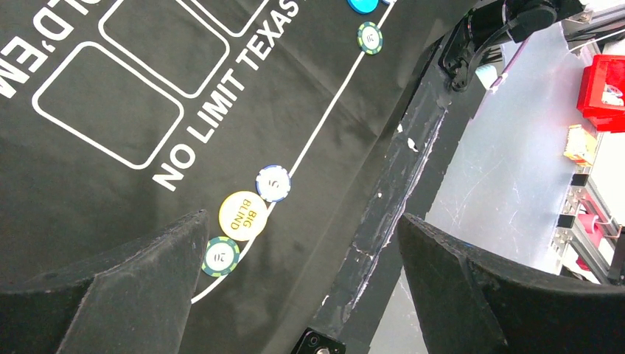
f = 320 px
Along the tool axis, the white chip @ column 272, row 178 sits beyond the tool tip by 13.8 cm.
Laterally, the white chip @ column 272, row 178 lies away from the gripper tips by 3.4 cm to the left.
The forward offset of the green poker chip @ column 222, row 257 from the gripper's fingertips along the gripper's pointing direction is 6.1 cm.
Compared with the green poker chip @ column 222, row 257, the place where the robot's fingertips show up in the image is higher.
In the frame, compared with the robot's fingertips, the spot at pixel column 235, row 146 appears higher.
